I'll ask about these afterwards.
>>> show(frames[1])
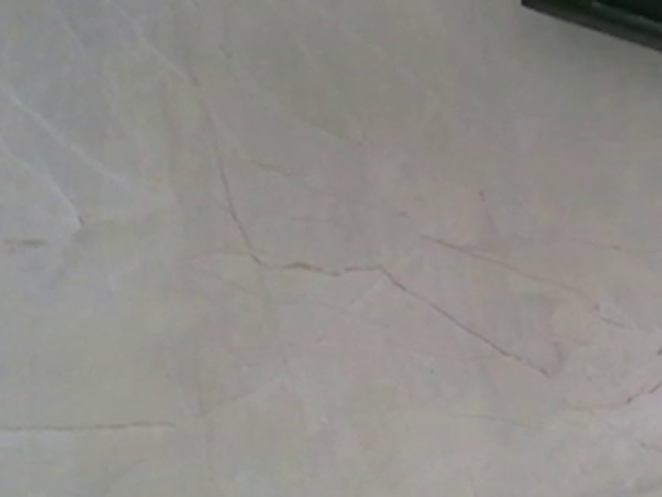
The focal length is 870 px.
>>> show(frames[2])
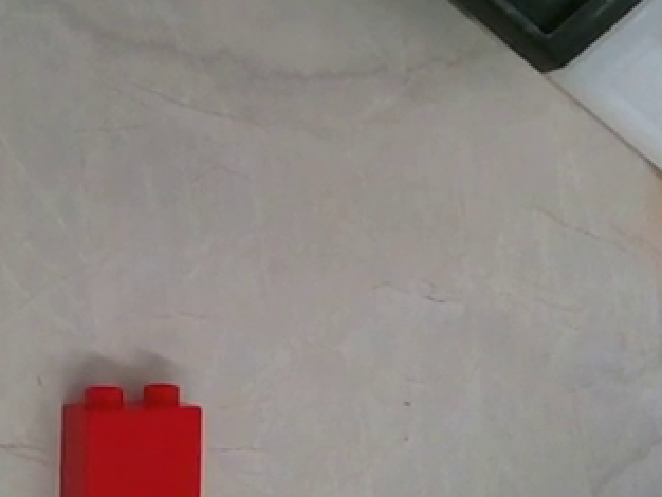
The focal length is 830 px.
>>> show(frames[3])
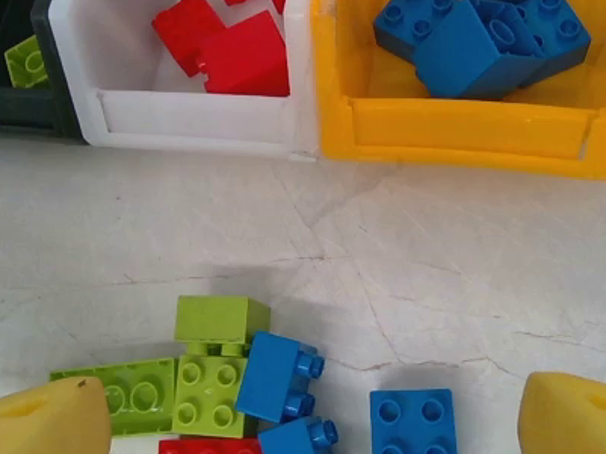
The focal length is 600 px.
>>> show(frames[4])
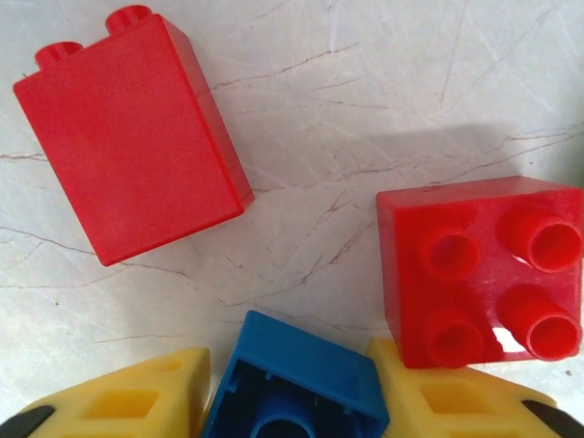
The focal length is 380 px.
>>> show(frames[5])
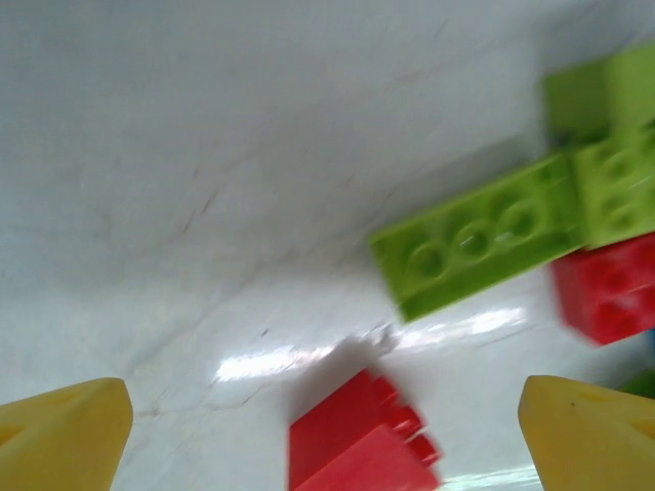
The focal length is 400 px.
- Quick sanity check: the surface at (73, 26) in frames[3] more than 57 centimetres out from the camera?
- No.
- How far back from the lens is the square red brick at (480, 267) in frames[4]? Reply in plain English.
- It's 6.7 centimetres away.
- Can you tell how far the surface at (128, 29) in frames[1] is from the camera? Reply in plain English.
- 25.0 centimetres from the camera.
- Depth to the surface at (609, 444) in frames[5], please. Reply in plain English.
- Close to 6.7 centimetres.
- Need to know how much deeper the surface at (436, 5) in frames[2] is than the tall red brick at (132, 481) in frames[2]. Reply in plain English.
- By about 9.5 centimetres.
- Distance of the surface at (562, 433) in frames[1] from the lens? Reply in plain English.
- I'd estimate 25.1 centimetres.
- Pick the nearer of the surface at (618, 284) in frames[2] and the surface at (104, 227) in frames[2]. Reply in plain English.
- The surface at (104, 227) in frames[2] is the nearer one.
